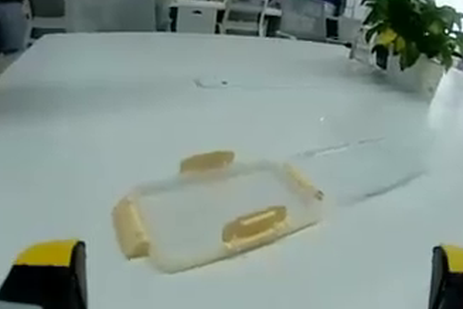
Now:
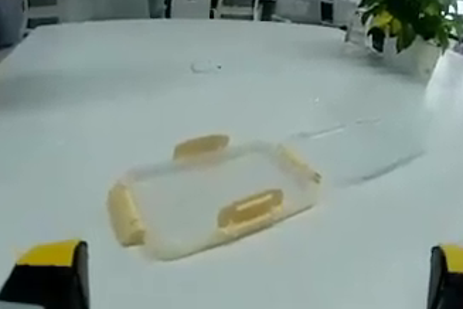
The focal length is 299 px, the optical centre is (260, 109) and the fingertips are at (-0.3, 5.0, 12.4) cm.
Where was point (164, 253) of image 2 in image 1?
[169, 265]
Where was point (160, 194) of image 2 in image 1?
[166, 209]
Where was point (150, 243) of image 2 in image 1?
[155, 255]
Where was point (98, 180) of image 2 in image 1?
[103, 193]
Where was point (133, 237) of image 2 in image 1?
[138, 249]
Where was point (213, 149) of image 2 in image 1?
[218, 165]
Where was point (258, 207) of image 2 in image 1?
[262, 223]
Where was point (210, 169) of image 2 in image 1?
[215, 185]
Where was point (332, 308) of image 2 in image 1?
out of view
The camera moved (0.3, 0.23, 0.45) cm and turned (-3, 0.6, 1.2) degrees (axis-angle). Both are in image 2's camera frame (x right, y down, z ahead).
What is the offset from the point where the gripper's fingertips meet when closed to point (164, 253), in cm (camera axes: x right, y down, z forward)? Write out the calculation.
Match in image 1: (169, 265)
Lens distortion: too large to triangulate
Depth ≈ 20.1 cm
Right of the camera ≈ -7.3 cm
Down from the camera ≈ 11.0 cm
From the fingertips = (right, down, depth) − fingertips = (-7.3, 11.0, 20.1) − (-0.3, 5.0, 12.4) = (-7.0, 6.0, 7.7) cm
Is that point where the fingertips would close? no
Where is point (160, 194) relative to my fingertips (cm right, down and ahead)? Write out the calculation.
Match in image 1: (166, 209)
Lens distortion: too large to triangulate
Depth ≈ 26.0 cm
Right of the camera ≈ -9.3 cm
Down from the camera ≈ 8.0 cm
From the fingertips = (right, down, depth) − fingertips = (-9.3, 8.0, 26.0) − (-0.3, 5.0, 12.4) = (-9.0, 3.0, 13.6) cm
Is that point where the fingertips would close? no
